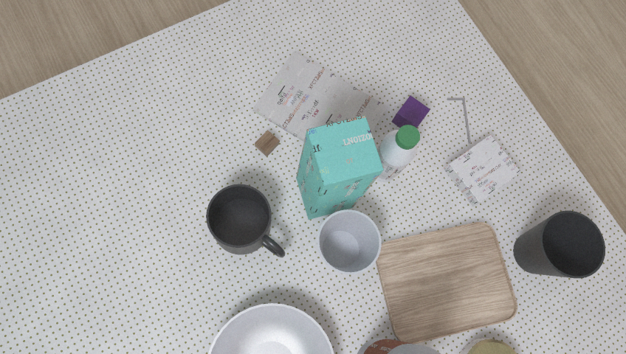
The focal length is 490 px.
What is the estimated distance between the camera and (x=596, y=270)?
657 mm

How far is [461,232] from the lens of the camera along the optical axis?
29.81 inches

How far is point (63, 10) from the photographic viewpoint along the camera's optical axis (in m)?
1.514

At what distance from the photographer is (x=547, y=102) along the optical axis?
5.201ft

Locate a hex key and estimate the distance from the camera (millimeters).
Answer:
[465, 115], 811 millimeters

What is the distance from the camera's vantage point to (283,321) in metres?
0.683

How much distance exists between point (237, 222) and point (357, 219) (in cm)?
18.0

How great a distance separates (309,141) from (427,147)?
298 millimetres

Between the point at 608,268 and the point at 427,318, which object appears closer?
the point at 427,318

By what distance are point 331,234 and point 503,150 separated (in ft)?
0.989

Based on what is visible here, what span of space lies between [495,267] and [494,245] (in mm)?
33

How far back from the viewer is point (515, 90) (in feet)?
2.746

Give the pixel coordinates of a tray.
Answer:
(445, 282)

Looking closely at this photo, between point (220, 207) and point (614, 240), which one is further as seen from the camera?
point (614, 240)

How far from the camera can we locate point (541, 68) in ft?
5.309

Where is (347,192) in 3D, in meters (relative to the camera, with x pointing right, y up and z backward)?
(0.044, -0.020, -0.624)

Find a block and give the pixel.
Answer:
(266, 143)

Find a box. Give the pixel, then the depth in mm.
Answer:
(336, 166), 551 mm

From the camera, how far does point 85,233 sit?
70.8 centimetres

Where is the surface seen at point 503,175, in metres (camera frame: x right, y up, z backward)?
(0.295, 0.003, -0.762)

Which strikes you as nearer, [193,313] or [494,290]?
[193,313]
